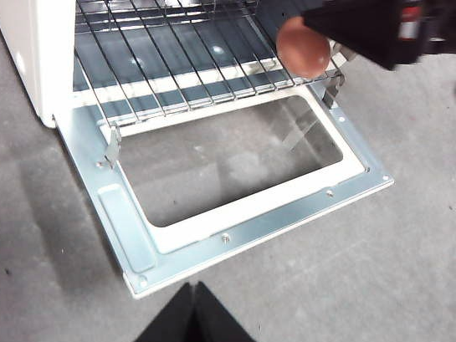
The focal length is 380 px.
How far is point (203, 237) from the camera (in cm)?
31.0
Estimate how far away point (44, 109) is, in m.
0.304
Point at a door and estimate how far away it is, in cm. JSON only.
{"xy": [255, 227], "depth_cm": 33.0}
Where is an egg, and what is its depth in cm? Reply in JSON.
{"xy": [304, 46], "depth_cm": 31.6}
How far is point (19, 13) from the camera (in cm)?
26.2
